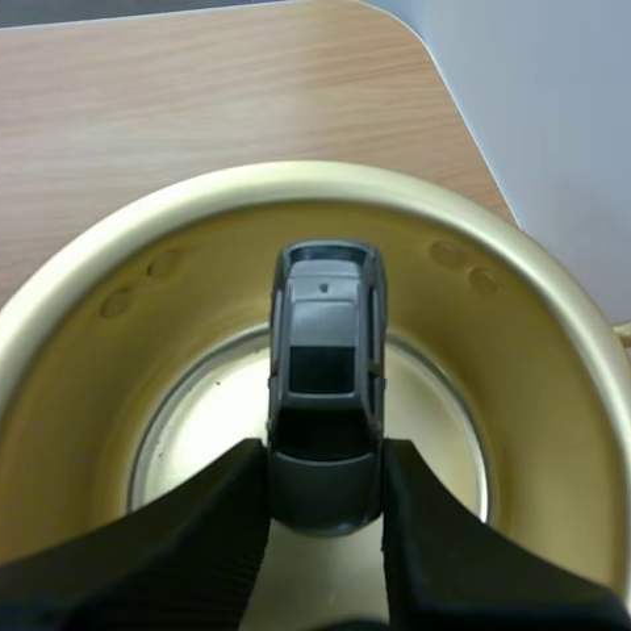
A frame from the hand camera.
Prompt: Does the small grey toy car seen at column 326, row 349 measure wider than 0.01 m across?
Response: Yes.

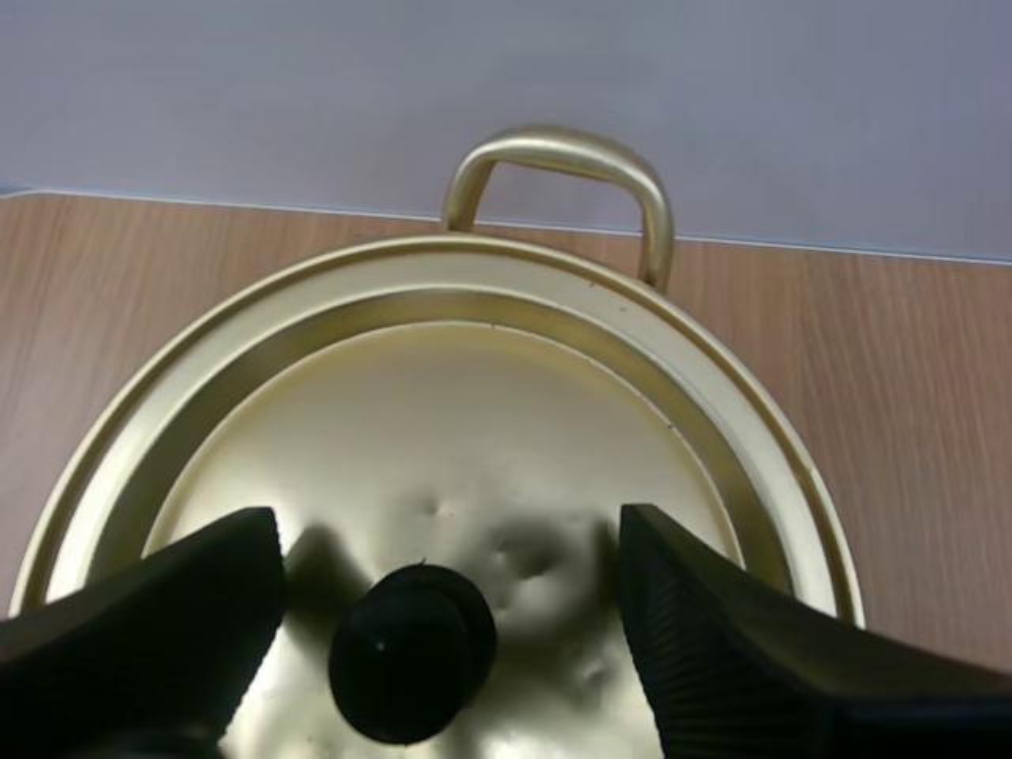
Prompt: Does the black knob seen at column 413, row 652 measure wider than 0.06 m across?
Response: No.

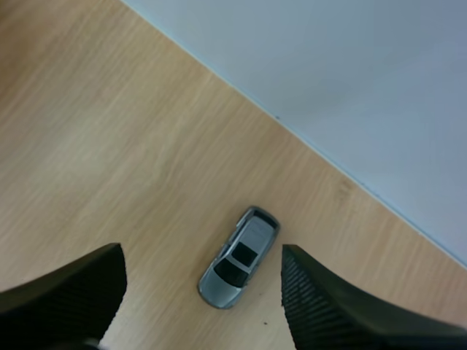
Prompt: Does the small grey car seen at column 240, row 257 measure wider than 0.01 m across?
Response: Yes.

